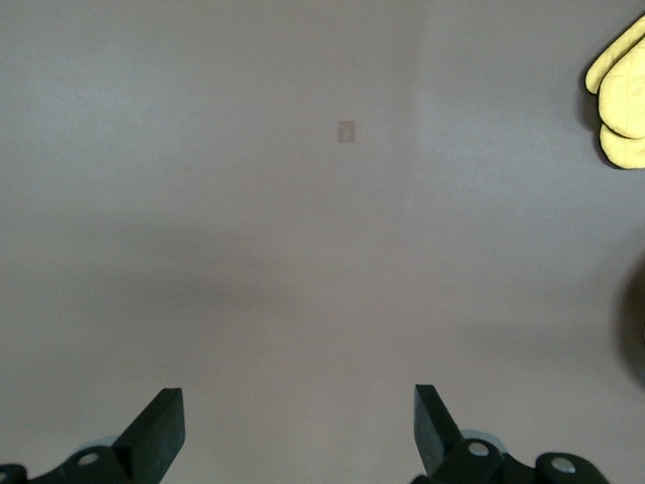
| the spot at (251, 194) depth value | 566 mm |
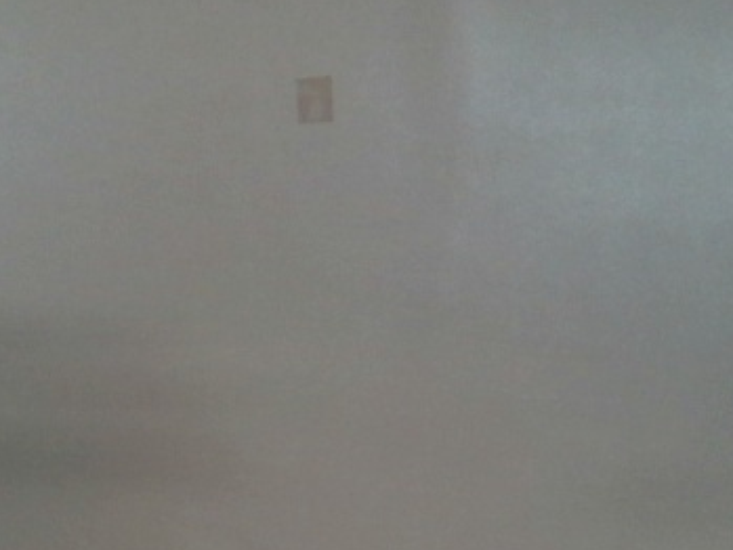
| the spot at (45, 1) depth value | 541 mm |
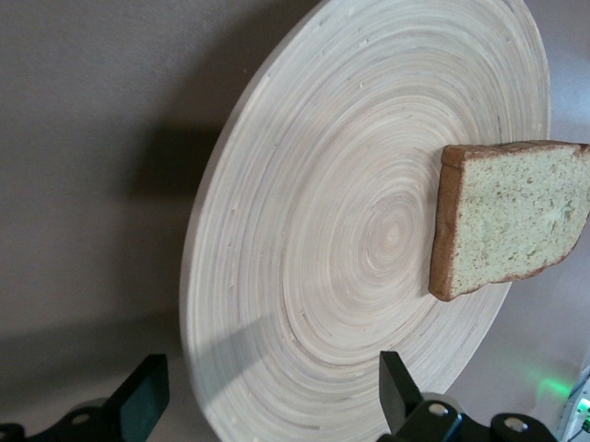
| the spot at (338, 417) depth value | 234 mm |
